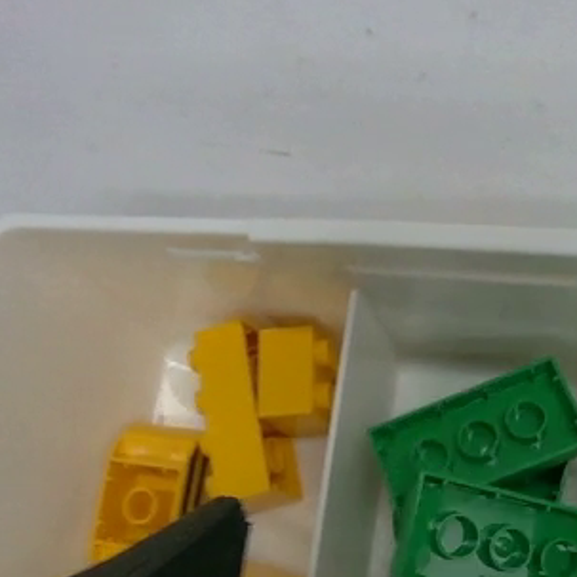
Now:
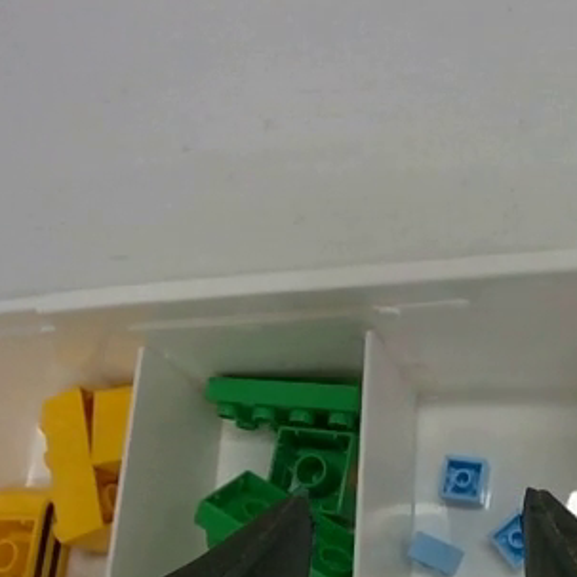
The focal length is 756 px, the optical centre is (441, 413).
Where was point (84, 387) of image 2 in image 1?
[246, 322]
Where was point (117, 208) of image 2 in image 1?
[267, 102]
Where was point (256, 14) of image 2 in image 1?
out of view
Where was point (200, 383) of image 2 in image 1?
[399, 336]
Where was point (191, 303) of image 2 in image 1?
[454, 251]
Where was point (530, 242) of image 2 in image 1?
out of view
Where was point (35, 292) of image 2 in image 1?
[164, 192]
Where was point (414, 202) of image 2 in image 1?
out of view
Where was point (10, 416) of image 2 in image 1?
[145, 341]
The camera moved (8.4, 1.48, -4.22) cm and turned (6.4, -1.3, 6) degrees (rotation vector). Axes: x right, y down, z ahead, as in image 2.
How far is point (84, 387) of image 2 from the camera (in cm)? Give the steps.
Same point in image 1: (246, 322)
Lens distortion: small
Without the rotation = (246, 322) rotated by (-6.4, 1.3, -6) degrees = (261, 427)
Parallax in x = 261 - 84 = 177 px
Pixels from centre = 261 - 441 = -180 px
Depth = (focal length * move right - pixels from centre * move ahead) / parallax = (756 * 8.4 - (-180) * (-4.22)) / 177 = (6350.4 - 759.6) / 177 = 5590.8 / 177 = 31.6 cm
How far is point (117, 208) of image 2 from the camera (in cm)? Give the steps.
Same point in image 1: (267, 102)
Lens distortion: small
Without the rotation = (267, 102) rotated by (-6.4, 1.3, -6) degrees = (265, 216)
Parallax in x = 265 - 117 = 148 px
Pixels from centre = 265 - 441 = -176 px
Depth = (focal length * move right - pixels from centre * move ahead) / parallax = (756 * 8.4 - (-176) * (-4.22)) / 148 = (6350.4 - 742.72) / 148 = 5607.68 / 148 = 37.9 cm
